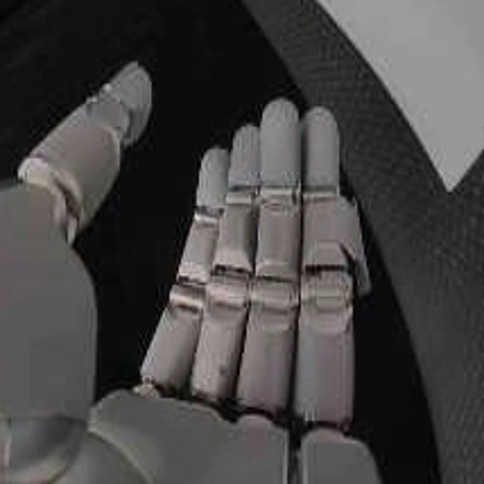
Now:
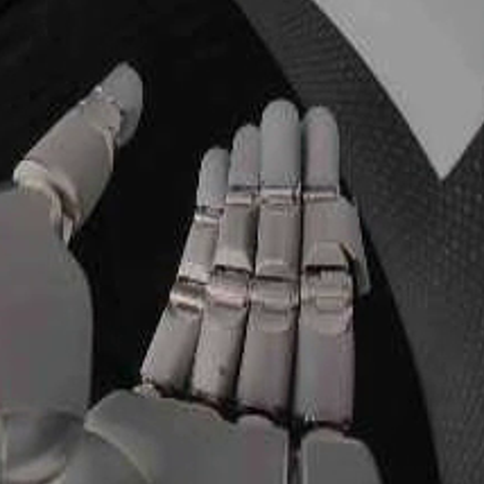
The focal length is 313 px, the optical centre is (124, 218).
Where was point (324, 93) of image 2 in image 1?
[333, 100]
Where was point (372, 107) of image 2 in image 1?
[380, 115]
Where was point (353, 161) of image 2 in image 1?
[361, 167]
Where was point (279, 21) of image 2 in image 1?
[288, 26]
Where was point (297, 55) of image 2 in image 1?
[306, 60]
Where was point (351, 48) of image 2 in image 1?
[360, 56]
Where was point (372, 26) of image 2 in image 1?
[381, 35]
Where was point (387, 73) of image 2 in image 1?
[396, 82]
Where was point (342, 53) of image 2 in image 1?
[351, 60]
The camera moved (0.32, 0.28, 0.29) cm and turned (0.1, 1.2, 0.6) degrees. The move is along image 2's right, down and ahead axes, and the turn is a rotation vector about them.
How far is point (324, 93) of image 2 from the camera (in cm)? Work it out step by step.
In image 1: (333, 100)
Lens distortion: too large to triangulate
Depth ≈ 25.6 cm
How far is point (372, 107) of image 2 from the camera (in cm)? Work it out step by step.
In image 1: (380, 115)
Lens distortion: too large to triangulate
Depth ≈ 19.0 cm
